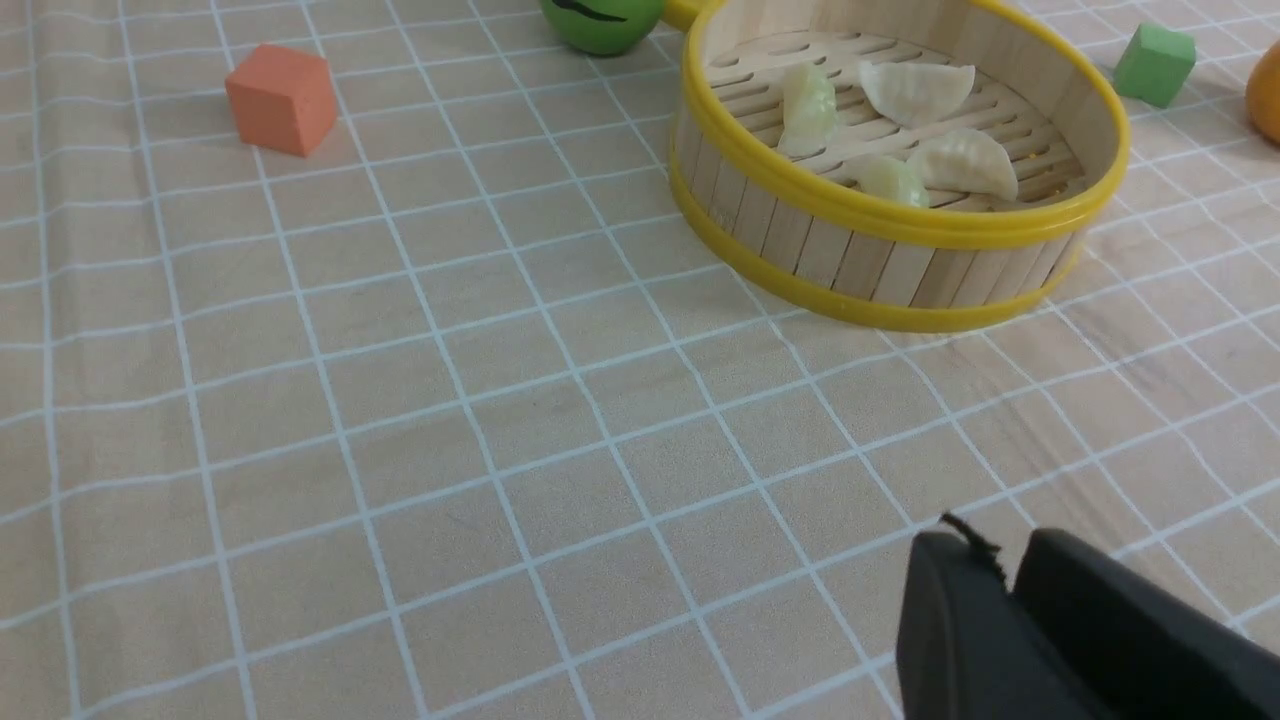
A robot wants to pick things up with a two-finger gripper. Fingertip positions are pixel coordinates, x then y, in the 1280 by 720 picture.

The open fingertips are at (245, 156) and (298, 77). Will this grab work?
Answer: Yes

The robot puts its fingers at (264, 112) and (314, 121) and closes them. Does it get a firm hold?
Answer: No

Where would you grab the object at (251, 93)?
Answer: [[200, 110], [357, 144]]

